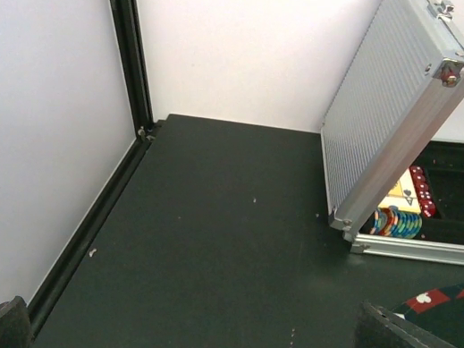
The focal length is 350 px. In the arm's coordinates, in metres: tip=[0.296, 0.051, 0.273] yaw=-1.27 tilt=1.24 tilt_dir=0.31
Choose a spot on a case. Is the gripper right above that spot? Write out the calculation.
Case: at (409, 74)
Spot straight below the gripper: below the picture
Gap right in the picture ≈ 0.182 m
Gap up in the picture ≈ 0.246 m
Picture right, in the arm's axes = (cos(yaw), sin(yaw)) = (cos(-1.27), sin(-1.27)) = (0.296, -0.955)
Picture up, in the arm's axes = (-sin(yaw), cos(yaw)) = (0.955, 0.296)
Move = gap right × picture right + gap up × picture up = 0.182 × (0.296, -0.955) + 0.246 × (0.955, 0.296) = (0.289, -0.101) m
New position = tip + move = (0.296, 0.051) + (0.289, -0.101) = (0.585, -0.050) m
Length of the move = √(0.289² + (-0.101)²) = 0.306 m
Lined up (within 0.02 m)? 0.306 ≥ 0.02, so no
